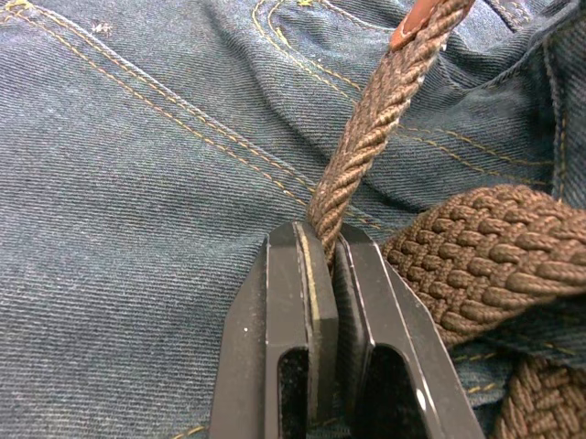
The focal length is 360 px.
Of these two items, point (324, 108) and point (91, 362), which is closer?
point (91, 362)

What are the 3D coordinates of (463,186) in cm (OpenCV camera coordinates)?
(5.3, -0.9, 11.0)

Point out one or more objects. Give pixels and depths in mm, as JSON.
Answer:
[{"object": "brown strap", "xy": [375, 110], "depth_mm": 78}]

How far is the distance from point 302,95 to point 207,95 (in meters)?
0.03

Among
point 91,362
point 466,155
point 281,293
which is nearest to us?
point 281,293

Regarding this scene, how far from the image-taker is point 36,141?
11.3 cm

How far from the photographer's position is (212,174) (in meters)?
0.11

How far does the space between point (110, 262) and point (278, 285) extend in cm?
5.8

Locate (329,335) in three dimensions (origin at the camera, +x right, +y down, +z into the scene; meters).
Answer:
(0.007, 0.020, 0.061)

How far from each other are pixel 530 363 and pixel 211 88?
0.12 m

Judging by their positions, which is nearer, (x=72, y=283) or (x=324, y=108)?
(x=72, y=283)

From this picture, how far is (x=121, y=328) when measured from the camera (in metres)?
0.09

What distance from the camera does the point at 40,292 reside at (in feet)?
0.30

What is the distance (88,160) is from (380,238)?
0.304 ft

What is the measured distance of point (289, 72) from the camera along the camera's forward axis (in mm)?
127

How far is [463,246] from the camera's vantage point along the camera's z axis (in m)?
0.07

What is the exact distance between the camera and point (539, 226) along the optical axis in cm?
6.9

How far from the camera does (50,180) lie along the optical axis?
0.11 metres
